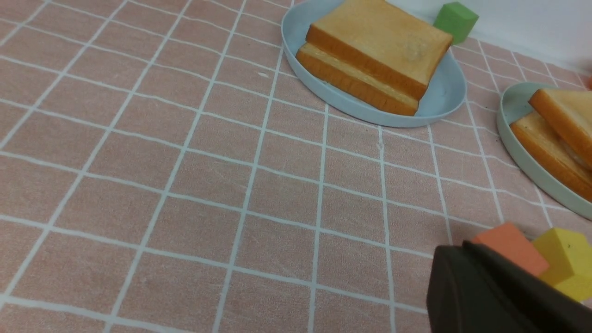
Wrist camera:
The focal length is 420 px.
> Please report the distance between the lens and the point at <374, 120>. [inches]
14.4 inches
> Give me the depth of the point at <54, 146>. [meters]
0.263 meters
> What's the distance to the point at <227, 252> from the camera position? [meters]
0.246 meters
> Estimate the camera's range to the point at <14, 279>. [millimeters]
202 millimeters
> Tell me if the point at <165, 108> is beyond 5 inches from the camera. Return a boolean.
true
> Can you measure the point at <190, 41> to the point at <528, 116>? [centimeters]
32.3 centimeters
